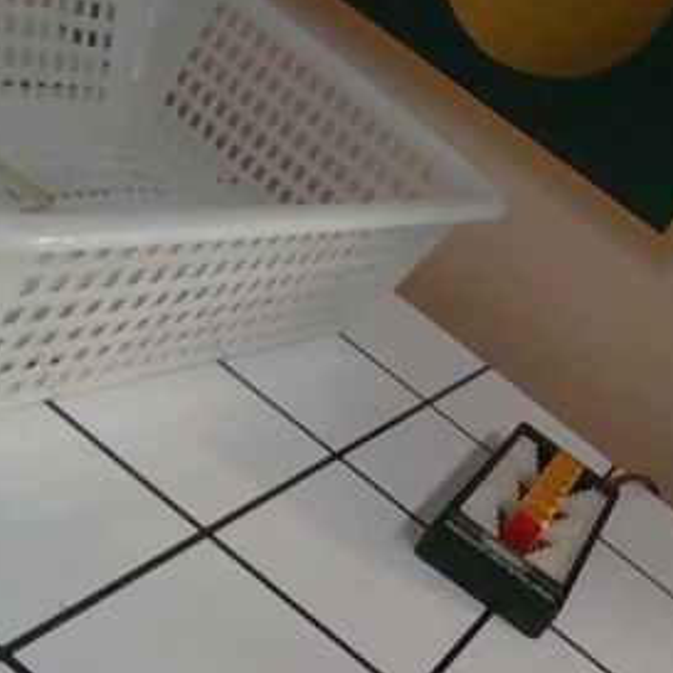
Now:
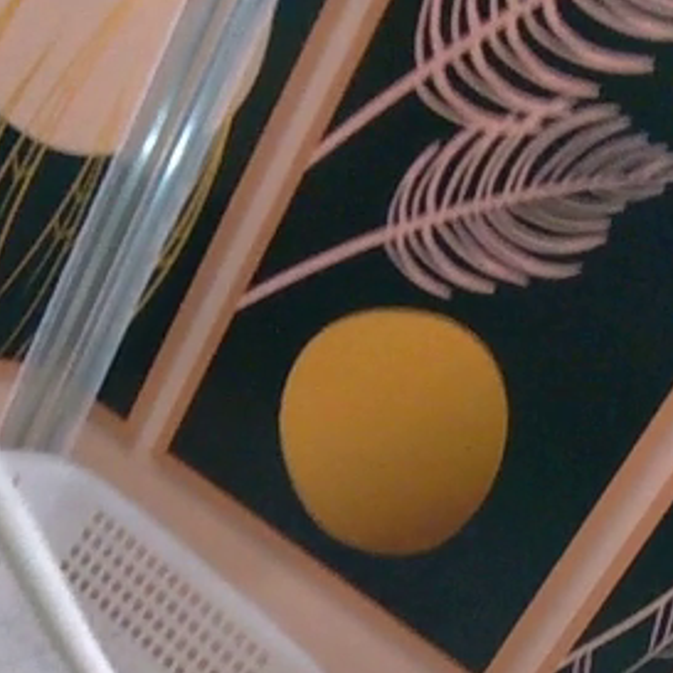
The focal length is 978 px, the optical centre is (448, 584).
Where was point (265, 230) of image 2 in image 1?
out of view
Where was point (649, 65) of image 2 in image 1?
out of view
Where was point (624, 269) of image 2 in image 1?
out of view
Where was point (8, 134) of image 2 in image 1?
out of view
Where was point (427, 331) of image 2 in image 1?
out of view
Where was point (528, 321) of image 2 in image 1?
out of view
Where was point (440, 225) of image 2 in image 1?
out of view
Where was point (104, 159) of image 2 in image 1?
out of view
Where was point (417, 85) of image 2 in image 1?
out of view
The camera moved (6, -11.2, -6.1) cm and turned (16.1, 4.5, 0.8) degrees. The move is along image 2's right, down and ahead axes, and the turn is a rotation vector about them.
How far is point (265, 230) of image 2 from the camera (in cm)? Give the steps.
Match in image 1: out of view, so can't triangulate
Depth by eye ≈ 71.6 cm
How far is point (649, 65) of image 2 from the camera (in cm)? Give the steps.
Match in image 1: out of view, so can't triangulate
Depth by eye ≈ 61.1 cm
